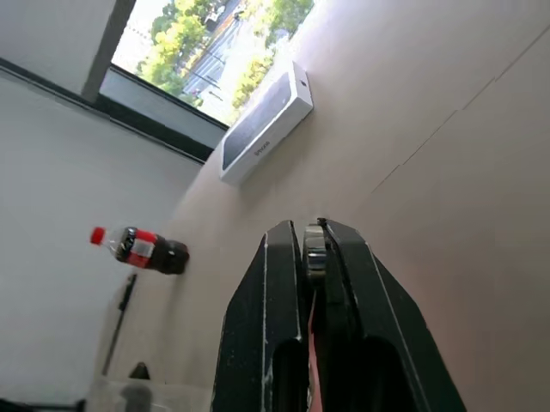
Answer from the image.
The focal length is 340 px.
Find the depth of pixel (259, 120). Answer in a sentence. The scene depth at pixel (259, 120) is 476mm.
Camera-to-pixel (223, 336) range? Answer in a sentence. Relative to the camera, pixel (223, 336) sits at a depth of 61mm.
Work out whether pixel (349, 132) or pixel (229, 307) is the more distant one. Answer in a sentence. Of pixel (349, 132) and pixel (229, 307), the one farther from the camera is pixel (349, 132).
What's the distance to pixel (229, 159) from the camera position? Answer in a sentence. The scene depth at pixel (229, 159) is 509mm.
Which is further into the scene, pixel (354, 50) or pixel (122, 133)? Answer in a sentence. Checking pixel (354, 50) against pixel (122, 133), the farther from the camera turns out to be pixel (122, 133).
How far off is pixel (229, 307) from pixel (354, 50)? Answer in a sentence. The direct distance between pixel (354, 50) and pixel (229, 307) works out to 402mm.
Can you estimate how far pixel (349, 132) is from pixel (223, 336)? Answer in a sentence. distance from pixel (223, 336) to pixel (349, 132) is roughly 313mm
